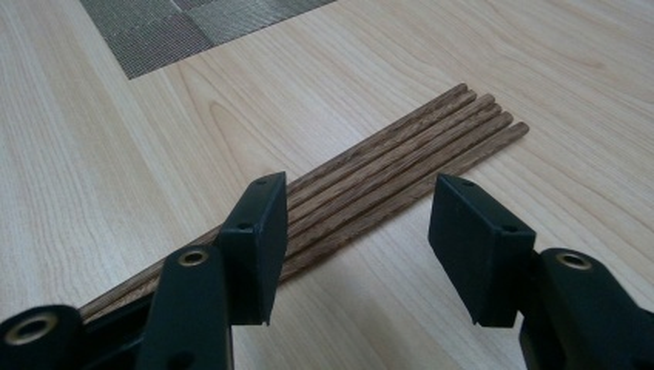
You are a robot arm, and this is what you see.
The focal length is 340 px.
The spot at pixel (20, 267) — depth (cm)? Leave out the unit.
13.8
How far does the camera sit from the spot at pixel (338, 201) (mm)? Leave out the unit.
156
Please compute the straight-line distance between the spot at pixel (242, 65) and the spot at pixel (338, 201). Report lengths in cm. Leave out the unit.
11.6
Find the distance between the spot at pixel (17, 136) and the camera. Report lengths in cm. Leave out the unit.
17.6
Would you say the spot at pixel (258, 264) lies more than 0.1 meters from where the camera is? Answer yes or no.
No
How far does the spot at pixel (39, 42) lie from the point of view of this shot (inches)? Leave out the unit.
8.6
